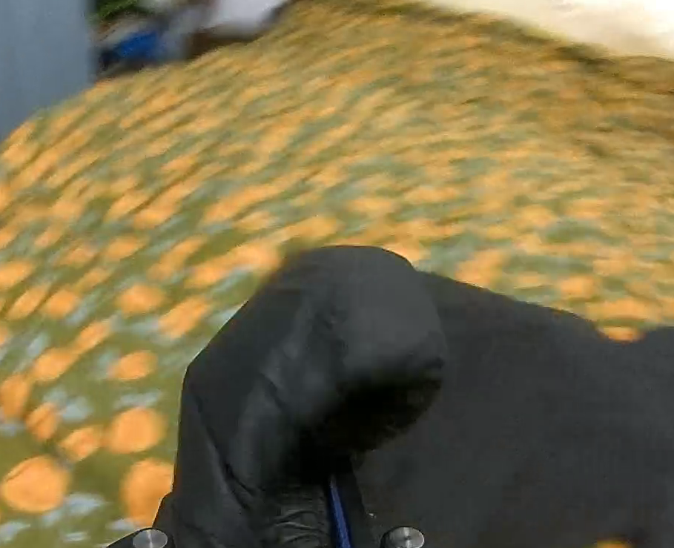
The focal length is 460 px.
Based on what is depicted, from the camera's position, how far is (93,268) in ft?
1.324

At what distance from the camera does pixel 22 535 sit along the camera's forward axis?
0.185 metres

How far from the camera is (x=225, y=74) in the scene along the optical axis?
3.157 ft

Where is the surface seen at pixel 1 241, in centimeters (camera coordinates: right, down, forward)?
(-39.1, -5.2, 43.5)

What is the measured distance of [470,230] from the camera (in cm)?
53.3

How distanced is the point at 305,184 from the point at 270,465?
52.1 centimetres

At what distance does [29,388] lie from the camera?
0.279 metres

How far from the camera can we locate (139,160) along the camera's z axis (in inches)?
23.84

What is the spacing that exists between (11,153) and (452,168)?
26.90 inches

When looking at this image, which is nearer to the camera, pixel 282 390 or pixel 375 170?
pixel 282 390

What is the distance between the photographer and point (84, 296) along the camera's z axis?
1.202ft

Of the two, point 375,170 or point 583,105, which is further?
point 583,105

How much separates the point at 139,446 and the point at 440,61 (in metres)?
1.253

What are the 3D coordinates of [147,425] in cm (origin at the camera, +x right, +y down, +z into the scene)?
(-12.6, 10.0, 27.6)

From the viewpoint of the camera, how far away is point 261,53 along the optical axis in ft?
3.821

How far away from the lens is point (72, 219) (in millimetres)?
481

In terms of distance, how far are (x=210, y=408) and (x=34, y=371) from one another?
11.66 inches

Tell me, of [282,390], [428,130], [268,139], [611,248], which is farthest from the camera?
[428,130]

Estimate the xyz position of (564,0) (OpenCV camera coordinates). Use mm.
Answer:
(797, -943, 1212)

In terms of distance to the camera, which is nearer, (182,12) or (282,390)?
(282,390)

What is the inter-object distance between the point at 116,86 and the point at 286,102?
0.347m

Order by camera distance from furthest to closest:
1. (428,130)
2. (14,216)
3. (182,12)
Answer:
(182,12), (428,130), (14,216)

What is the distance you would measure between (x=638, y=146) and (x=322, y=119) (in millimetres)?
900
